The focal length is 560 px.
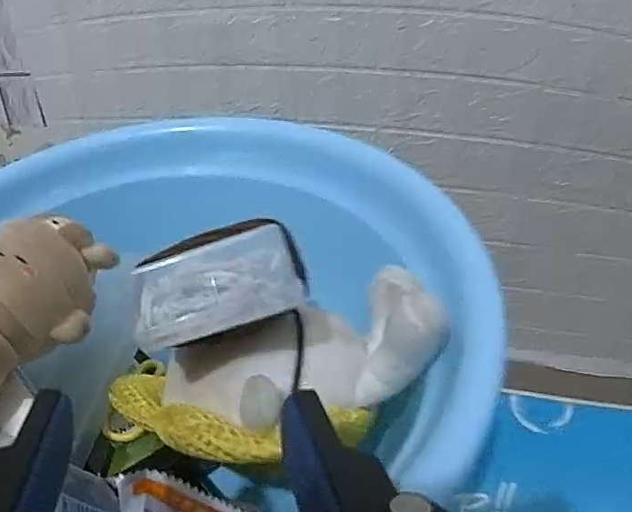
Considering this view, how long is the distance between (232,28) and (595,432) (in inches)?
22.49

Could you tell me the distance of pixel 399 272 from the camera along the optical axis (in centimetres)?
20.0

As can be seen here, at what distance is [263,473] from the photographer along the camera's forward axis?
0.16 m

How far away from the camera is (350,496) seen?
8.5cm

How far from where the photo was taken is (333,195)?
0.26m

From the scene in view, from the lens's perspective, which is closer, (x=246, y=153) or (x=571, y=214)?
(x=246, y=153)

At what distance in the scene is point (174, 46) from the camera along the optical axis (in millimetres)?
650

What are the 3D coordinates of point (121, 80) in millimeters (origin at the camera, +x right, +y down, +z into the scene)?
(-256, -242, 694)

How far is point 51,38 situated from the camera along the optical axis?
2.184ft

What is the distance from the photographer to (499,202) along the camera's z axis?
69.8 cm

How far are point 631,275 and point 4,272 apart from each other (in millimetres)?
794

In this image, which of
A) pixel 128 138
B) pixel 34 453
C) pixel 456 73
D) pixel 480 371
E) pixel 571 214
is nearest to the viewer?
pixel 34 453

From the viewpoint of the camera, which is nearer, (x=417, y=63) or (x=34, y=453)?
(x=34, y=453)

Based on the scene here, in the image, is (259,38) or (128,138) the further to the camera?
(259,38)

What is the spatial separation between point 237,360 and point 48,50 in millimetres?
691

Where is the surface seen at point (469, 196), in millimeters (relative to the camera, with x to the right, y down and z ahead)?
(203, -76, 704)

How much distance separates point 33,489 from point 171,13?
651 millimetres

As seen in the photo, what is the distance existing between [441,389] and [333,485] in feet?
0.27

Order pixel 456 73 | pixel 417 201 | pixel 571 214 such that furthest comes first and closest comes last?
pixel 571 214, pixel 456 73, pixel 417 201

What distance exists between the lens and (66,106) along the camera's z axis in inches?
29.12

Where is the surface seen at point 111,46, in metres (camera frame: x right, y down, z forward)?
(-0.259, -0.282, 0.661)

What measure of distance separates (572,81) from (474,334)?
1.744ft

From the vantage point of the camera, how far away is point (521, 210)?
698mm
